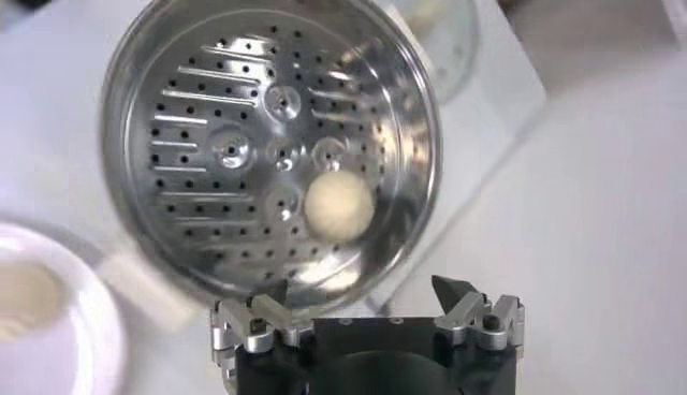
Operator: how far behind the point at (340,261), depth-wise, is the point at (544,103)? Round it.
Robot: About 35cm.
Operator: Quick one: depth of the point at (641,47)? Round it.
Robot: About 66cm.
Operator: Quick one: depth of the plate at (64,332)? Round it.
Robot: About 41cm.
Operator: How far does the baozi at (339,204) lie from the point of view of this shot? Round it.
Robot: About 36cm.
